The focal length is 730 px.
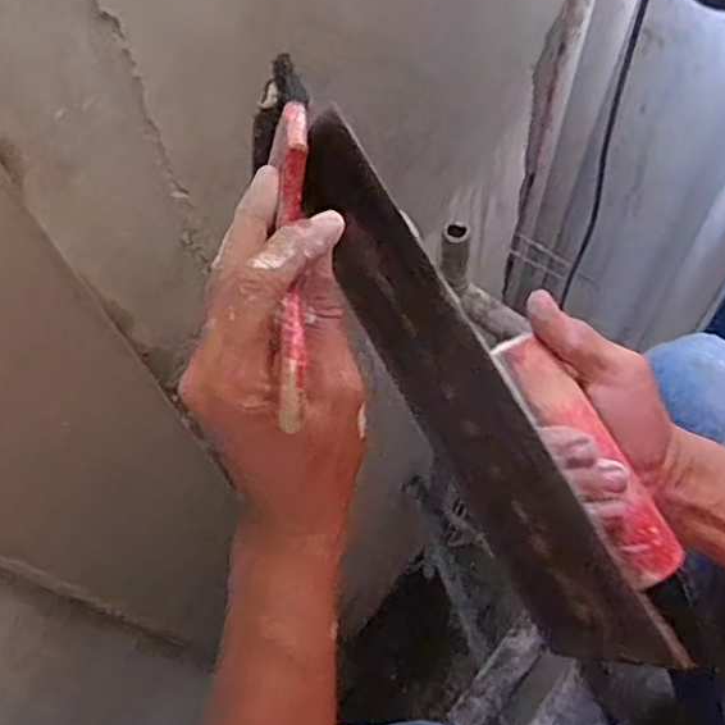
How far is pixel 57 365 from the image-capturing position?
46.1 centimetres

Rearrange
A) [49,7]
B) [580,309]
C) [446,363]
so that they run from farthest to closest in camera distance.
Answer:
1. [580,309]
2. [49,7]
3. [446,363]

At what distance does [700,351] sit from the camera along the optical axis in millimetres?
511

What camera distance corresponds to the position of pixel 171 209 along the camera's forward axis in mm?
565

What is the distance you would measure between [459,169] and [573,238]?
60.7 centimetres

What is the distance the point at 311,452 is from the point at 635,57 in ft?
4.464

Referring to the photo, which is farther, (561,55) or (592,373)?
(561,55)

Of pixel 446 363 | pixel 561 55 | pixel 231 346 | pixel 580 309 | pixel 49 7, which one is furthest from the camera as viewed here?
pixel 580 309

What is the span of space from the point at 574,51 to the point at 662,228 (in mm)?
632

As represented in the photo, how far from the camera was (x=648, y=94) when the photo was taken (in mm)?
1458

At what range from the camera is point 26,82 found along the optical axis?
409 millimetres

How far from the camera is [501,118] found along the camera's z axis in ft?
3.646

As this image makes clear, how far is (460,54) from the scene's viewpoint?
0.891 meters

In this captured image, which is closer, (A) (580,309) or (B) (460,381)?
(B) (460,381)

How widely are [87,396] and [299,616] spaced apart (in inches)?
10.60

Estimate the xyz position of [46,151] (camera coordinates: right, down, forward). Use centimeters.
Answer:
(-19.3, -12.9, 44.3)

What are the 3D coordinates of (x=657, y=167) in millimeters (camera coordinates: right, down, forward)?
(648, -429, 1594)

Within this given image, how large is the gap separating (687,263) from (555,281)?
0.419m

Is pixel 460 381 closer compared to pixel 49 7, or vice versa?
pixel 460 381

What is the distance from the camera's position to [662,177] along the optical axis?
5.297 feet

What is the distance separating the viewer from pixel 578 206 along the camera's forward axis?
1.587 metres

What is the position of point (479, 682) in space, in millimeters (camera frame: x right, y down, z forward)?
(126, 344, 783)

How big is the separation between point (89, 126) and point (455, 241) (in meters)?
0.537
